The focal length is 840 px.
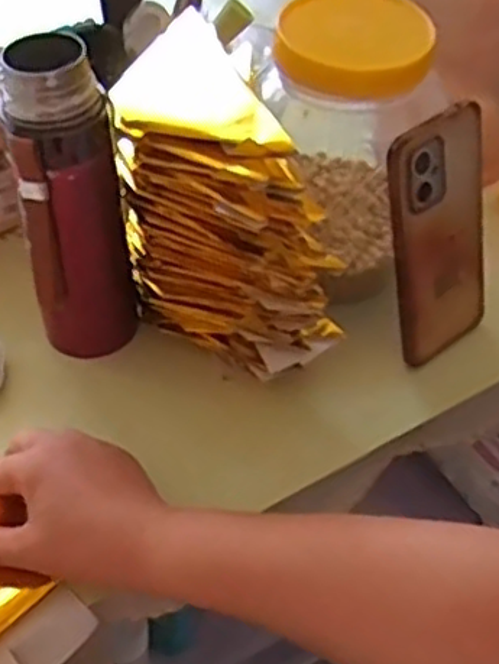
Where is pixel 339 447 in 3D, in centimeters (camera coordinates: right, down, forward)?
(5.7, 7.4, 54.3)

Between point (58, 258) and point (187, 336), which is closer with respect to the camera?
point (58, 258)

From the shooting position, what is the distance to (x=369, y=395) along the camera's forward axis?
0.568 meters

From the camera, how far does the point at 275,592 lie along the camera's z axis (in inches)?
15.79

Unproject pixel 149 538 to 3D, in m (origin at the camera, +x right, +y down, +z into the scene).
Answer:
(-0.051, 0.106, 0.423)

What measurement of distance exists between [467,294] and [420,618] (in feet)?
0.875

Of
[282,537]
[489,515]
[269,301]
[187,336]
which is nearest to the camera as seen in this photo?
[282,537]

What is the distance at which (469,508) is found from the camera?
887 mm

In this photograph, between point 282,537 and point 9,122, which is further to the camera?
point 9,122

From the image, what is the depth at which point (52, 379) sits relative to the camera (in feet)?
1.901

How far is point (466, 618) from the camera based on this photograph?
36.8cm

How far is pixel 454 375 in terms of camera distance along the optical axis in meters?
0.595

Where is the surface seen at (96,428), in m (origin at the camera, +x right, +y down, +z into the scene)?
(-0.104, 0.066, 0.563)

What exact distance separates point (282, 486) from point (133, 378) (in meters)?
0.131

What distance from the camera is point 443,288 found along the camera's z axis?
1.853 feet

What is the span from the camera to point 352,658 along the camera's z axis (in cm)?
39.2

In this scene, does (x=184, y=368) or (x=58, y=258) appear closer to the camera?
(x=58, y=258)

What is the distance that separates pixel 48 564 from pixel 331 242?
0.975ft

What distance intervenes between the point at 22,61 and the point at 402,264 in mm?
258

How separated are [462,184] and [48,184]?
0.831 feet

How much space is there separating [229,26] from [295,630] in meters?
0.412

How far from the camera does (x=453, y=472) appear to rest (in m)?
0.892

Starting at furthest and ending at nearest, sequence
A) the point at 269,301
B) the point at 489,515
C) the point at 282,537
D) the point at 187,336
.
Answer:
the point at 489,515
the point at 187,336
the point at 269,301
the point at 282,537
